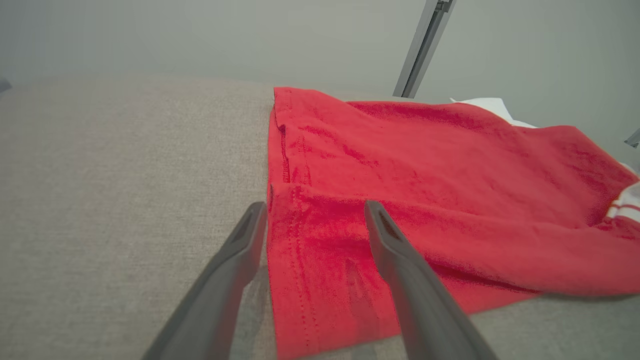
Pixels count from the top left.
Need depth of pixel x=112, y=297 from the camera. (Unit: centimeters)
11.1 cm
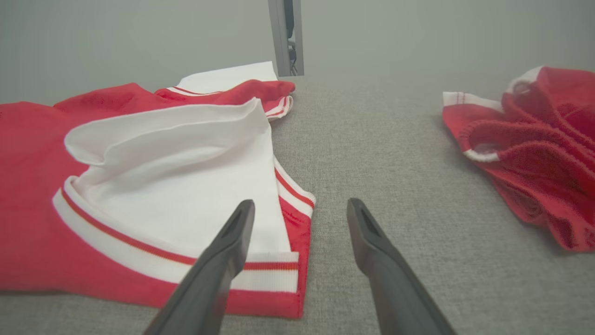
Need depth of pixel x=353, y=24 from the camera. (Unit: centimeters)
52.9 cm
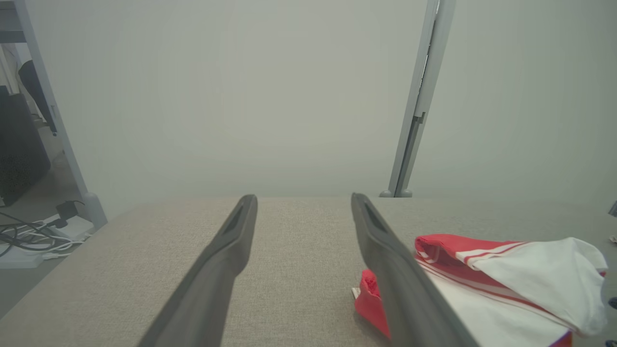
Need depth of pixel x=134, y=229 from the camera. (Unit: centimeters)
37.9 cm
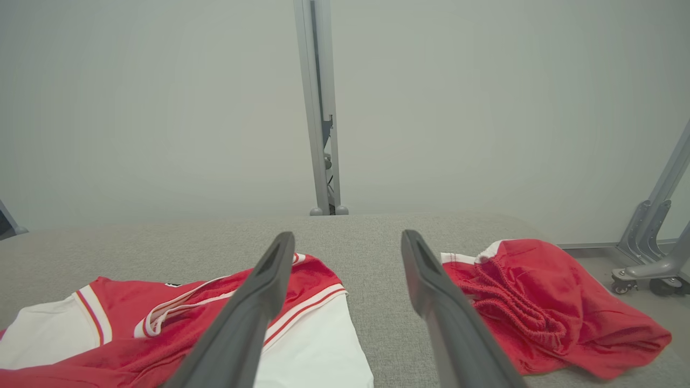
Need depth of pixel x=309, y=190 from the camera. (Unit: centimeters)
77.1 cm
